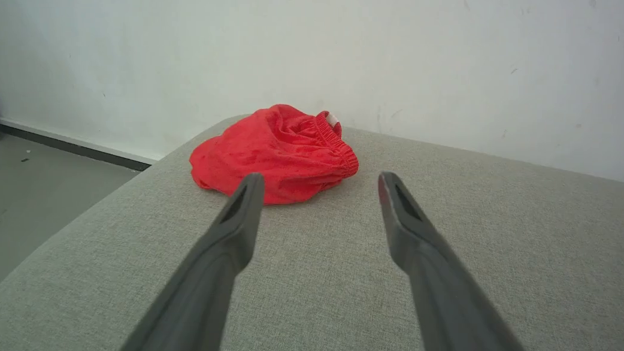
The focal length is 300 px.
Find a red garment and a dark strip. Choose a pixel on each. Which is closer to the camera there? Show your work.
Red garment: at (281, 144), depth ~ 34.5 cm
Dark strip: at (60, 145), depth ~ 113.5 cm
Depths: 34.5 < 113.5
Closer to the camera: red garment
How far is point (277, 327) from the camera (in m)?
0.221
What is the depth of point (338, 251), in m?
0.276
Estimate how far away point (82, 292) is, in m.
0.244
